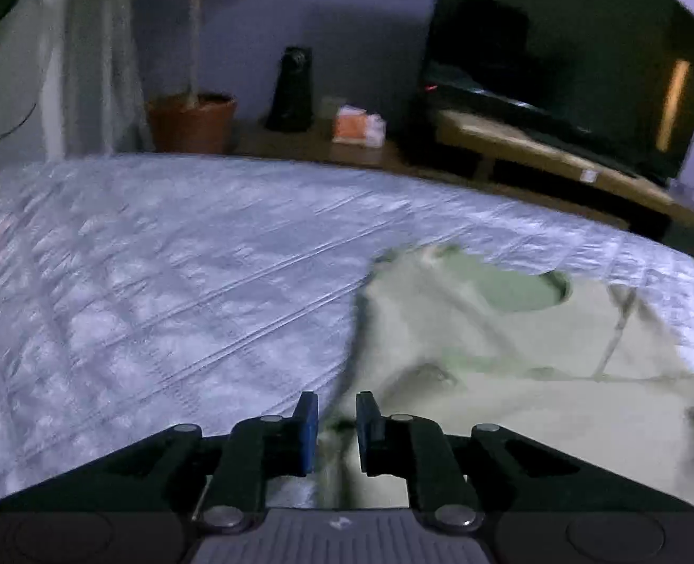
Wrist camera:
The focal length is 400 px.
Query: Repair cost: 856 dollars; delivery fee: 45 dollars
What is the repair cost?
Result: The repair cost is 856 dollars.
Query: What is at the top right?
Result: A black television
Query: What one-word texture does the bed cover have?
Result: Quilted
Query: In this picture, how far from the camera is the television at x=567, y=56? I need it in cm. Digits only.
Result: 86.4
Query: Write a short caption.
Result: A robot gripper faces a pale shirt folded on a bed.
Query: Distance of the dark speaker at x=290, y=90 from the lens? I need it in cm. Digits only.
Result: 98.7
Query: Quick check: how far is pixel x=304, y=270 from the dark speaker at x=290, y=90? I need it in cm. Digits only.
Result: 86.9
